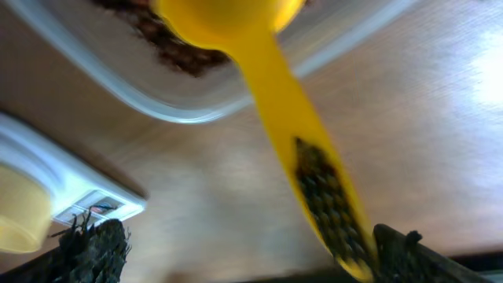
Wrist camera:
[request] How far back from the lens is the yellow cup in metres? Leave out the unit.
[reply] 0.251
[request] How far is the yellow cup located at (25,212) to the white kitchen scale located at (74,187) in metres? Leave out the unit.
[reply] 0.048
